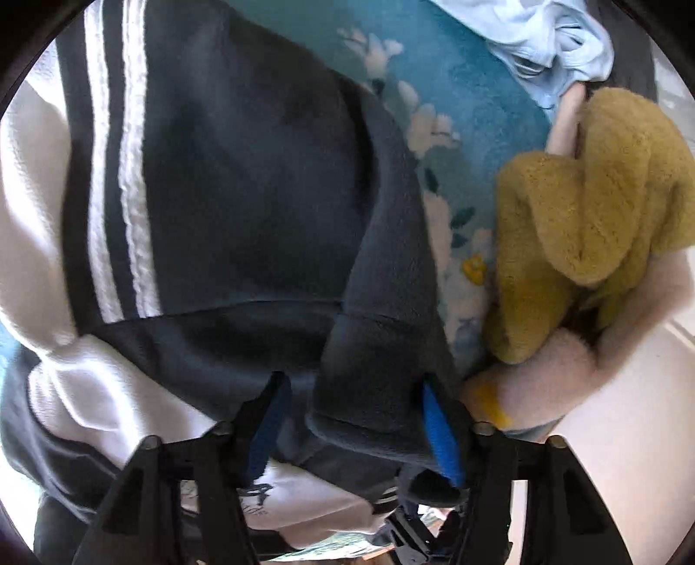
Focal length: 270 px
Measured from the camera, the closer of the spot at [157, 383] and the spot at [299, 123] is the spot at [299, 123].
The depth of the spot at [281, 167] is 9.7 centimetres.
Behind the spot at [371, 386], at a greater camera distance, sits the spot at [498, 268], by 6.1 centimetres.
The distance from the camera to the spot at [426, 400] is 10.2 centimetres.
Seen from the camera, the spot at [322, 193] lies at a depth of 10.8 centimetres.
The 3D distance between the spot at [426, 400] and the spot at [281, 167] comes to 11.3 centimetres.
